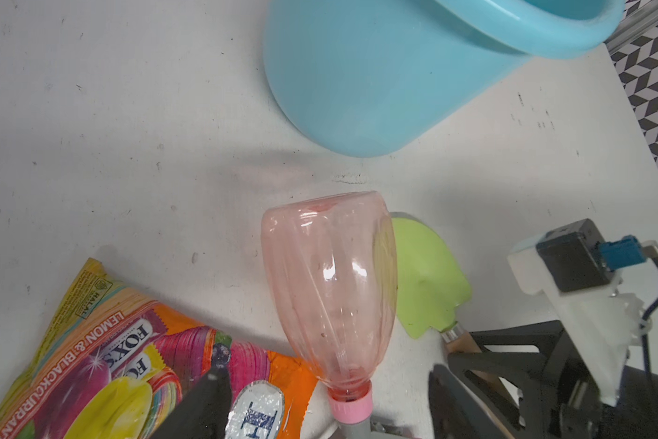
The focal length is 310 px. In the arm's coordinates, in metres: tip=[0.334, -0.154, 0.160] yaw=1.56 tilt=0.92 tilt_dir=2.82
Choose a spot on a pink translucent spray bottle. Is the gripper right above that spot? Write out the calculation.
Pink translucent spray bottle: at (327, 240)
Spot straight below the gripper: (234, 348)
Offset right in the image ≈ 0.041 m
Offset up in the image ≈ 0.056 m
Image right, in the arm's axes = (cos(yaw), sin(yaw)) = (cos(1.56), sin(1.56)) = (0.011, 1.000)
Image up, in the arm's axes = (-sin(yaw), cos(yaw)) = (-1.000, 0.011)
Move = offset right * image right + offset up * image up = 0.041 * (0.011, 1.000) + 0.056 * (-1.000, 0.011) = (-0.056, 0.042) m
Goal = tip + move = (0.334, -0.154) + (-0.056, 0.042) = (0.278, -0.112) m
Length of the move = sqrt((-0.056)^2 + 0.042^2) = 0.070 m
Lined up (within 0.02 m)? 0.070 >= 0.02, so no
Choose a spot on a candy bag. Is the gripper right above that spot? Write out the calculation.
Candy bag: at (124, 355)
Spot straight below the gripper: (234, 348)
Offset right in the image ≈ -0.063 m
Offset up in the image ≈ -0.002 m
Image right, in the arm's axes = (cos(yaw), sin(yaw)) = (cos(1.56), sin(1.56)) = (0.011, 1.000)
Image up, in the arm's axes = (-sin(yaw), cos(yaw)) = (-1.000, 0.011)
Move = offset right * image right + offset up * image up = -0.063 * (0.011, 1.000) + (-0.002) * (-1.000, 0.011) = (0.001, -0.063) m
Goal = tip + move = (0.334, -0.154) + (0.001, -0.063) = (0.335, -0.217) m
Length of the move = sqrt(0.001^2 + (-0.063)^2) = 0.063 m
Lined up (within 0.02 m)? 0.063 >= 0.02, so no
